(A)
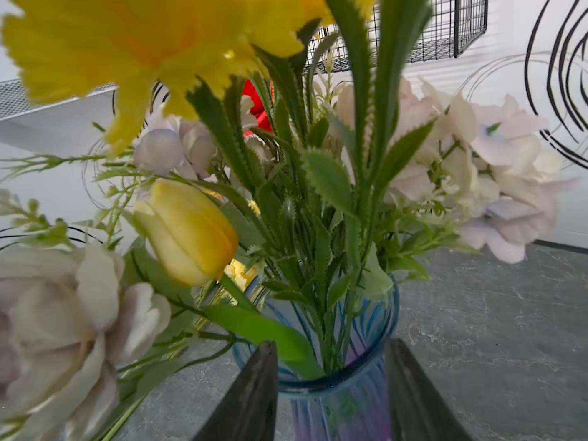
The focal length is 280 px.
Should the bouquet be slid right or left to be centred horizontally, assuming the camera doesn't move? Right.
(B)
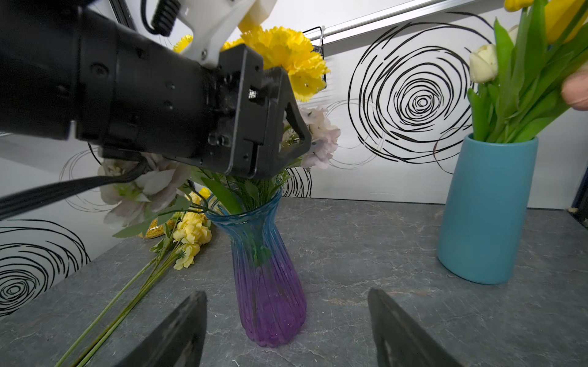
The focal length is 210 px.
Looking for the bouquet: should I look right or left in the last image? Right.
